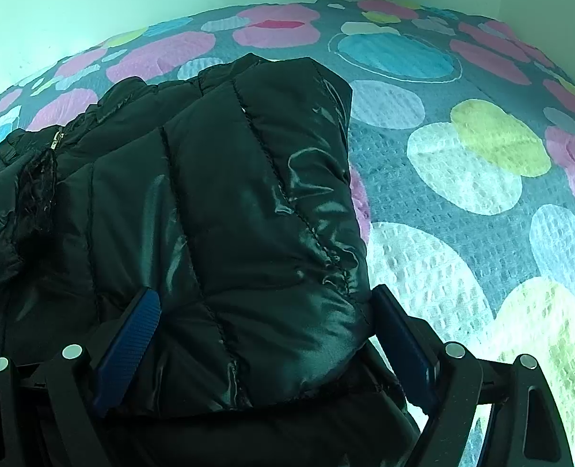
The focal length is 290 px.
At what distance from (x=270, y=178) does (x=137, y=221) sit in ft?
0.210

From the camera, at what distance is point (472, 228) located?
137 millimetres

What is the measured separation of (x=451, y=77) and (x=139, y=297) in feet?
1.086

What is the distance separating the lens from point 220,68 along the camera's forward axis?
19.1cm

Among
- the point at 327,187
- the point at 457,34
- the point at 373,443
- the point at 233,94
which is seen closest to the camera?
the point at 373,443

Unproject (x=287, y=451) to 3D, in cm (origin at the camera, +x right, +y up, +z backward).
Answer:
(0.2, -7.7, -8.2)

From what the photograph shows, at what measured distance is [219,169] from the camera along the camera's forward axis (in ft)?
0.400

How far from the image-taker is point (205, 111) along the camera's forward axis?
138 mm

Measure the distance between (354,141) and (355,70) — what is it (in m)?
0.118

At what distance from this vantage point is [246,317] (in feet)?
0.319

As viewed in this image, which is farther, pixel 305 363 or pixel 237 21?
pixel 237 21

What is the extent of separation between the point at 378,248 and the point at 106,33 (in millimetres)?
663

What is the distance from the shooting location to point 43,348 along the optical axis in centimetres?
8.6

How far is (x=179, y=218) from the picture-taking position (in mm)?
120

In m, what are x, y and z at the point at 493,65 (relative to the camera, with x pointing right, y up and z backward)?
(0.295, 0.223, -0.278)

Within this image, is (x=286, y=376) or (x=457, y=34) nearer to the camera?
(x=286, y=376)

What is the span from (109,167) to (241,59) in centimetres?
12.9

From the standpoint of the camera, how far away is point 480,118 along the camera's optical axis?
198 millimetres

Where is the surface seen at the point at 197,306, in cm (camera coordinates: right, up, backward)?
(-3.3, -2.7, -10.3)

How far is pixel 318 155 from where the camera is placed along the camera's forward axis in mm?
119

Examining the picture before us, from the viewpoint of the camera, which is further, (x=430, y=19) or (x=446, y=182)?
(x=430, y=19)

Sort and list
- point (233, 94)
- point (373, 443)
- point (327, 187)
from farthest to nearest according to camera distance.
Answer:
point (233, 94) → point (327, 187) → point (373, 443)
